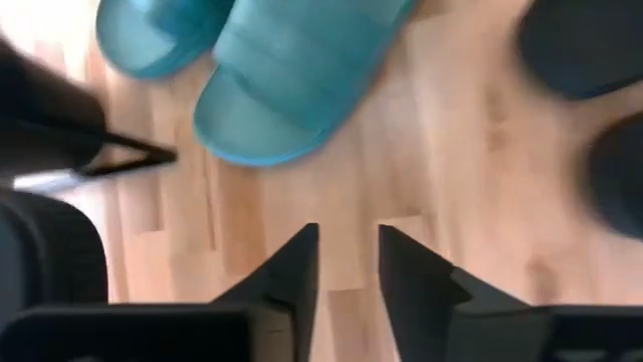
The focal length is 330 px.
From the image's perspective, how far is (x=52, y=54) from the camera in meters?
0.33

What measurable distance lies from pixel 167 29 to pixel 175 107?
0.214 feet

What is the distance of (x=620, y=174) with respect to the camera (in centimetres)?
19.3

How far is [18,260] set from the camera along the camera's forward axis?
0.462 ft

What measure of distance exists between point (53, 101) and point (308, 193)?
7.85 inches

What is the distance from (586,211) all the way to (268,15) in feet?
0.83

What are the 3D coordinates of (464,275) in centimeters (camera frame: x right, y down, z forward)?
(3.1, 2.0, 7.1)

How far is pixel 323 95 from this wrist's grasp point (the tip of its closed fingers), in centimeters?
13.9

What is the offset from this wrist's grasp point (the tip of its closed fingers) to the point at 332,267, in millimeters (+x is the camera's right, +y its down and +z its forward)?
(-3, 49, 152)

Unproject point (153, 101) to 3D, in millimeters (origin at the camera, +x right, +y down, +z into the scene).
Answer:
(-158, -77, 300)

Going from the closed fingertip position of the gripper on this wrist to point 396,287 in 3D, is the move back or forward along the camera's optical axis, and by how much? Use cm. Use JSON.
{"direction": "back", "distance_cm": 2.5}

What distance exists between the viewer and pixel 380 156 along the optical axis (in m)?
0.26

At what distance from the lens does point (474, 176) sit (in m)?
0.24

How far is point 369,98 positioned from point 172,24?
0.551 ft

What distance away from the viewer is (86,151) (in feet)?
0.93

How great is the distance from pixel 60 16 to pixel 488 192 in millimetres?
433

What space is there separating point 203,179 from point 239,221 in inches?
2.00

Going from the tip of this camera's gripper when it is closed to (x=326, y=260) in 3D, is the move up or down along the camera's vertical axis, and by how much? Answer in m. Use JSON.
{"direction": "down", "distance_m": 0.043}

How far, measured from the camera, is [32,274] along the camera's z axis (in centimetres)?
13.9

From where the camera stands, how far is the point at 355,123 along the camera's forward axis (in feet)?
0.85

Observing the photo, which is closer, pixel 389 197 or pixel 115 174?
pixel 389 197

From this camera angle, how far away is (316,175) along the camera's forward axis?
0.873 ft

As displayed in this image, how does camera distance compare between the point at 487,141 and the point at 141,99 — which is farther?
the point at 141,99

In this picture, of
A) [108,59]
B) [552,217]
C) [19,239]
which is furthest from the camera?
[108,59]

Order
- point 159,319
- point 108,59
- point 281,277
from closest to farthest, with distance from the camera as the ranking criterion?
point 159,319
point 281,277
point 108,59

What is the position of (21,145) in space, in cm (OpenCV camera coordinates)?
(-20.3, -2.6, 21.7)

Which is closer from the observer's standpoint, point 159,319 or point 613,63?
point 159,319
